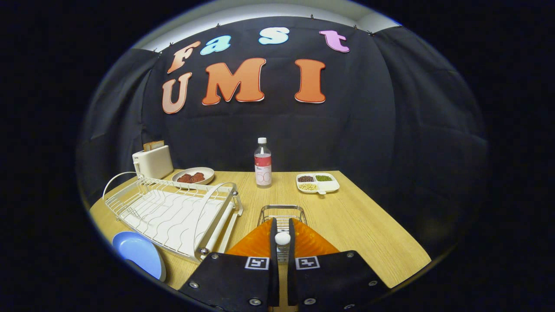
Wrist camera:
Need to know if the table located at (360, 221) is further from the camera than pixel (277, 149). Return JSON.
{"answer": false}
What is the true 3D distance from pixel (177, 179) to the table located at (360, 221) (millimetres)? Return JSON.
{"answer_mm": 668}
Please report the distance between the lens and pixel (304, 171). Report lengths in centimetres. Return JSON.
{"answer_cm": 71.1}
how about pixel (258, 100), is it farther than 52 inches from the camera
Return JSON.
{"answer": false}
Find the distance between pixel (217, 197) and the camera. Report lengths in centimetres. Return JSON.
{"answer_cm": 38.0}
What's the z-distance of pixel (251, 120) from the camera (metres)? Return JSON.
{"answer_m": 0.639}
